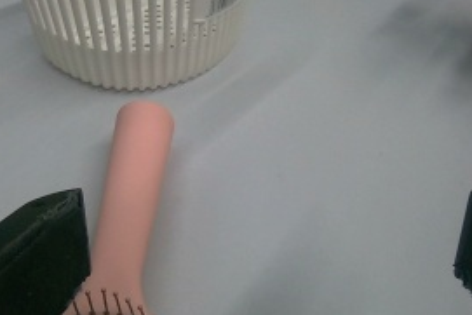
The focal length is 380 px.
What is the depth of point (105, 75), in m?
0.228
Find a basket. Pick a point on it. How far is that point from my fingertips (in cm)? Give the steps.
Where the fingertips would meet: at (270, 202), depth ~ 11.4 cm
Basket: at (136, 26), depth ~ 20.2 cm
Ahead = object depth - fingertip depth = 20.2 - 11.4 = 8.8 cm
Right of the fingertips ~ -6.4 cm
Down from the fingertips ~ -8.8 cm
Total distance = sqrt(ahead**2 + right**2 + down**2) = sqrt(8.8**2 + (-6.4)**2 + (-8.8)**2) = 14.0 cm
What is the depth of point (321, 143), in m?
0.240
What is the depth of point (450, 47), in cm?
34.1
